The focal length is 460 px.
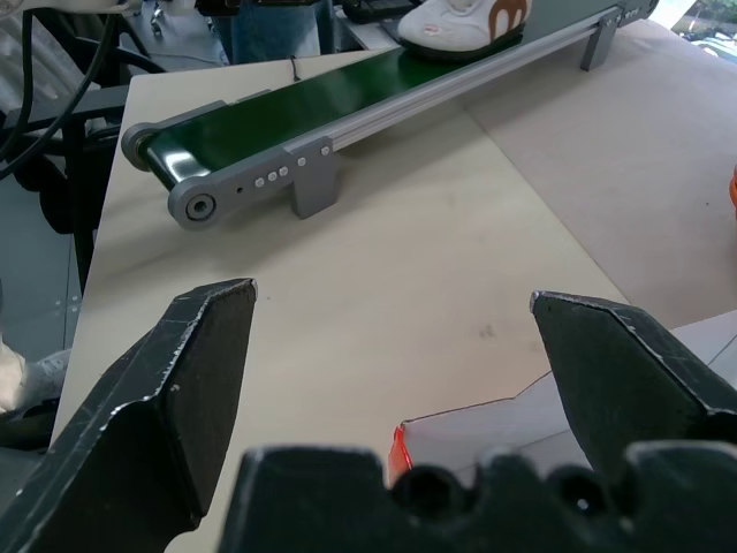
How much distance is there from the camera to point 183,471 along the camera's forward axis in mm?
63

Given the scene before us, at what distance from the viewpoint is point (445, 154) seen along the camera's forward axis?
0.443 metres

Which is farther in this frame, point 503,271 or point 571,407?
point 503,271

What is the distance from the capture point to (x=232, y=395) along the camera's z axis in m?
0.084

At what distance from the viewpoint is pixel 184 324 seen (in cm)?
7.0

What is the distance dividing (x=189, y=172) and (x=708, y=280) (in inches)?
14.83

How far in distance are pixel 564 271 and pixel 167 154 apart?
0.301m

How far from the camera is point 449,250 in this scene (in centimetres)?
35.2

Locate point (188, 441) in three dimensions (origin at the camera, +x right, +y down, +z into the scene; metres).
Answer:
(-0.024, 0.023, 0.063)

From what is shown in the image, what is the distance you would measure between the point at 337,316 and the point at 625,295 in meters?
0.203

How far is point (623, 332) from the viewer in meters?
0.072

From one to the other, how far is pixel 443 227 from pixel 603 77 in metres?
0.353

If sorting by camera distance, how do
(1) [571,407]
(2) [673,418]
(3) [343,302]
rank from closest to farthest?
1. (2) [673,418]
2. (1) [571,407]
3. (3) [343,302]

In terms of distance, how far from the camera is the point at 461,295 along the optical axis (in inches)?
12.63

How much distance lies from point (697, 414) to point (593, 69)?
0.623 meters

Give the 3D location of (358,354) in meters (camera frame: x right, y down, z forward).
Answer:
(-0.003, 0.050, 0.287)

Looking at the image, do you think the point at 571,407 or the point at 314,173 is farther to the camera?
the point at 314,173

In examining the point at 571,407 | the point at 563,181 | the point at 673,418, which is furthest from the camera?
the point at 563,181

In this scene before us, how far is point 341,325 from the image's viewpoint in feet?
0.992

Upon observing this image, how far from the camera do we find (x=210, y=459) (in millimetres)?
71

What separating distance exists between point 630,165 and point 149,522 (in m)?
0.487

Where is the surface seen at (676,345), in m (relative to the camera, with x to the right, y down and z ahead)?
(0.048, 0.011, 0.069)

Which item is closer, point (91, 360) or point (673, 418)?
point (673, 418)
